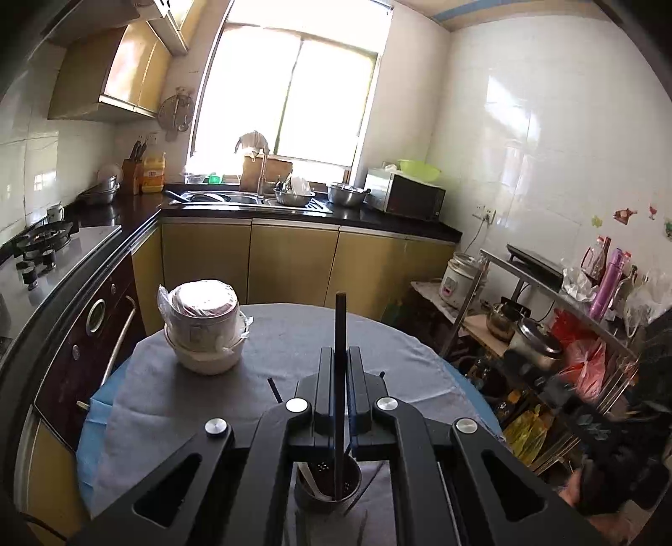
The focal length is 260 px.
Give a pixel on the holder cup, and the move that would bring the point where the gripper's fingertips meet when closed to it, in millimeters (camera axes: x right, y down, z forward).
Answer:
(328, 487), offset (-10, 221, 129)

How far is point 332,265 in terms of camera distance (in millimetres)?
1326

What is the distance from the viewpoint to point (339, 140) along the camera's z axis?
1.60 m

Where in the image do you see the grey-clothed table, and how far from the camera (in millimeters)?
(177, 403), 383 millimeters

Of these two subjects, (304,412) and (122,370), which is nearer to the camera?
(304,412)

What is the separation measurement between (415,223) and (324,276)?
2.227 ft

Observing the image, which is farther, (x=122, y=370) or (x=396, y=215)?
(x=396, y=215)

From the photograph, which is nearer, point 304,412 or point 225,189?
point 304,412

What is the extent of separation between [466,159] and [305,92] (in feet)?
3.86

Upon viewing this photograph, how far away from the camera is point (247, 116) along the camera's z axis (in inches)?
51.68

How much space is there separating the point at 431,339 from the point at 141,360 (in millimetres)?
1495

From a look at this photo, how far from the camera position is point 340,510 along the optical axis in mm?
285

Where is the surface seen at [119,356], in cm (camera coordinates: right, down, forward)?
(-54.9, 17.3, 46.8)

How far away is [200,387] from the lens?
1.424 feet

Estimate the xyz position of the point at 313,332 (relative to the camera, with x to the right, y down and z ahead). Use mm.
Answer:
(-59, 118, 681)

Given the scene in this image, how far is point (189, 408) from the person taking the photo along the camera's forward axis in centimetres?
38.6

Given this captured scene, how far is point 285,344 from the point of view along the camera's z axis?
0.61m

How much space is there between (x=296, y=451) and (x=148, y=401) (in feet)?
1.57

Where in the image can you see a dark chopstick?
[339, 336]

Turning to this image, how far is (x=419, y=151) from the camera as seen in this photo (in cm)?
175.6
